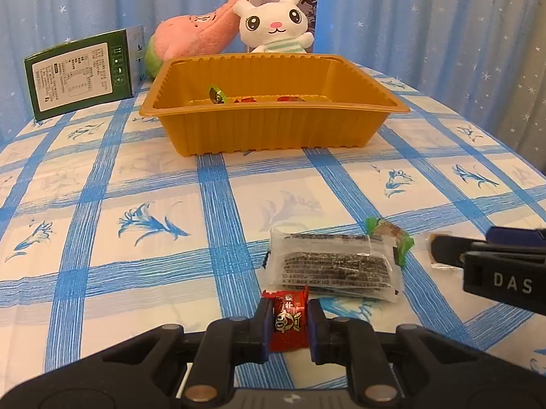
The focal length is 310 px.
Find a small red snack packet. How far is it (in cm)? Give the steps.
Position in the image: (289, 320)
Opposite edges: (284, 290), (291, 351)
Apparent span = √((291 − 284)² + (351 − 290)²) = 61 px
Real span ≈ 3.1 cm
Depth = focal length × real span / apparent span = 310 × 3.1 / 61 = 15.8 cm
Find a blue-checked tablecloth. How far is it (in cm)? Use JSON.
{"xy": [135, 218], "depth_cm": 23.5}
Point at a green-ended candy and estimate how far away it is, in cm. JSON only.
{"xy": [388, 233], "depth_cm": 21.8}
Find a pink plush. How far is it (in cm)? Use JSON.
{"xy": [193, 33], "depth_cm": 47.9}
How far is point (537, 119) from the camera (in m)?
0.889
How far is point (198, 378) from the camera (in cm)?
6.5
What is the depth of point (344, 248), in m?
0.194
